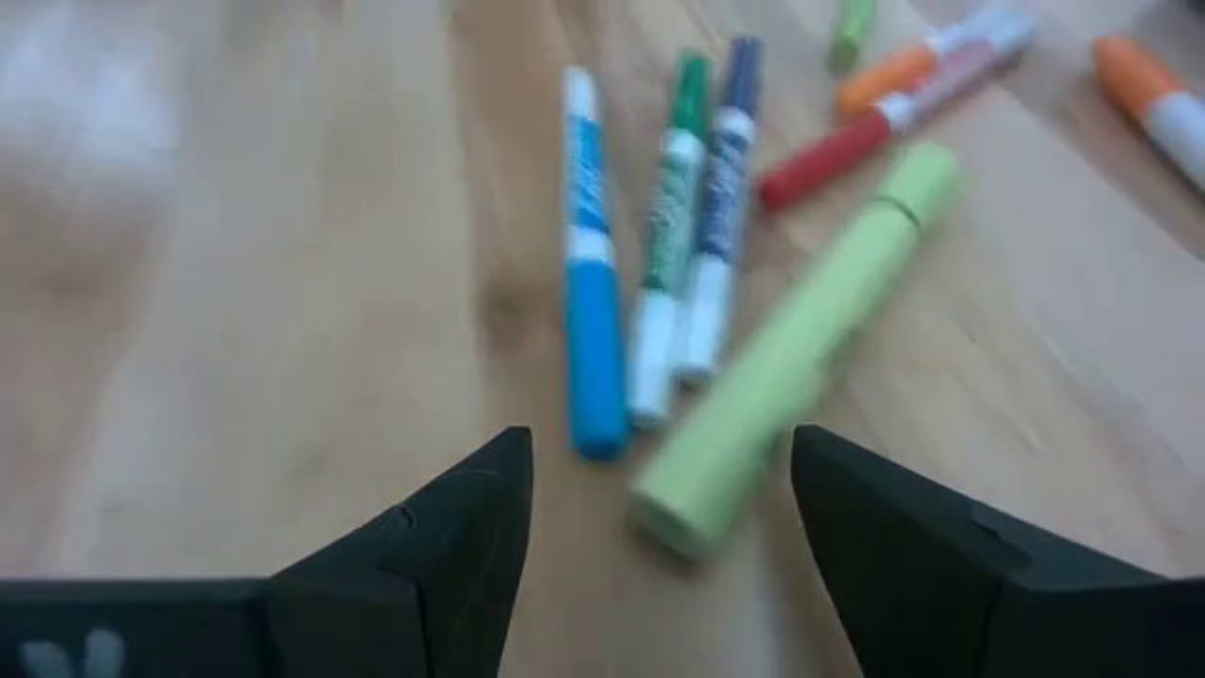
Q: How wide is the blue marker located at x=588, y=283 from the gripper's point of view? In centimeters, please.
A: Best guess: 1.2 centimeters.
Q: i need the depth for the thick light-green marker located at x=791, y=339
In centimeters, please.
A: Looks like 12.2 centimeters.
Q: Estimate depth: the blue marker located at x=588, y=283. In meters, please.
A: Looks like 0.140 meters.
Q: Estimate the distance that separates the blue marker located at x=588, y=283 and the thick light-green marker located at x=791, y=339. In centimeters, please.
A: About 4.7 centimeters, straight-line.
